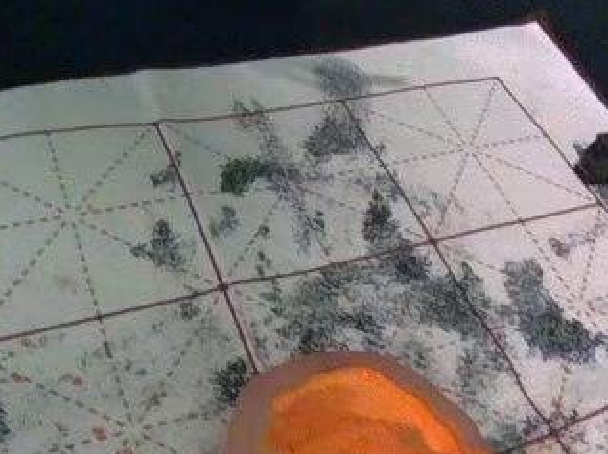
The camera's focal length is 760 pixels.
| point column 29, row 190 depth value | 12.5 inches |
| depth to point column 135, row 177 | 13.1 inches |
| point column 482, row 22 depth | 18.2 inches |
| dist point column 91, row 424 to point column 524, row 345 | 6.7 inches |
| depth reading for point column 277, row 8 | 17.2 inches |
